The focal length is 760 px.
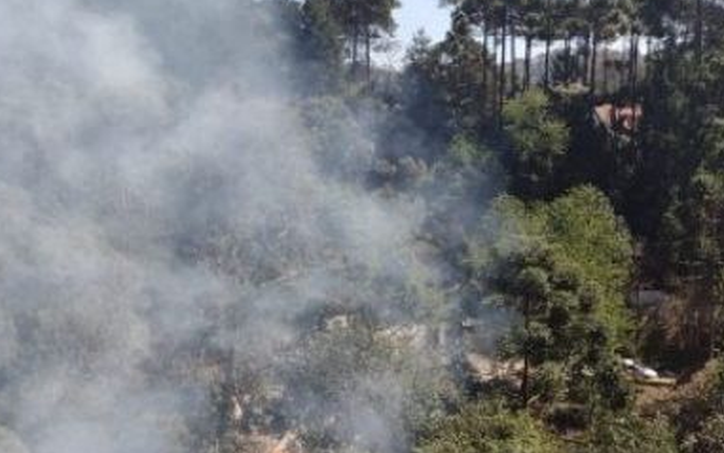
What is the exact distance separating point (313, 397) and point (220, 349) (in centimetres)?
201

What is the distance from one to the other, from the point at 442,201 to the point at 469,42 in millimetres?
13944

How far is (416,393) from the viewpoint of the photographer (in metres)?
12.2

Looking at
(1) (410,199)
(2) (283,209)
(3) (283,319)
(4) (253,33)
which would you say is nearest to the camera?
(3) (283,319)

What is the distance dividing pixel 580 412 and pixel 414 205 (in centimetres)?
860

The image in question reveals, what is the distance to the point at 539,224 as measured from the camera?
17.8m

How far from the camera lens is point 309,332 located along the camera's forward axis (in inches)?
527

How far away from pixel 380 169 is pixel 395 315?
1079 centimetres

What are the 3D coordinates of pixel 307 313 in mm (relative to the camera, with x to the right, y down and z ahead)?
(-967, 1619, 14282)

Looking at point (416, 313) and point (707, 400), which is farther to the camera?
point (416, 313)

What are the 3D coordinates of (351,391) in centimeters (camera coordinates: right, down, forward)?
(-14, 258, 1194)

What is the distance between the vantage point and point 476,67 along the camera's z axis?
115 ft

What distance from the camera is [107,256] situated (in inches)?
559

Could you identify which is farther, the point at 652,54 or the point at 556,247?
the point at 652,54

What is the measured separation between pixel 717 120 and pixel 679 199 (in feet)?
10.8

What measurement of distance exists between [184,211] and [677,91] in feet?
63.6

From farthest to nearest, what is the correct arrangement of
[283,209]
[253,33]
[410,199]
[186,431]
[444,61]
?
1. [444,61]
2. [253,33]
3. [410,199]
4. [283,209]
5. [186,431]

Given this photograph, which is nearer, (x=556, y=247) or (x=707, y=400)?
(x=707, y=400)

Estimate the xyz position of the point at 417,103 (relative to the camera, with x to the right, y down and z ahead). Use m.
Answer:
(2.51, -5.41, 33.32)

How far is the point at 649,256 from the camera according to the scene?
985 inches

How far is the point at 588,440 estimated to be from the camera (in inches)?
392

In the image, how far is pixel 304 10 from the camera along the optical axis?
2998cm

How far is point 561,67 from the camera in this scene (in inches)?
1402
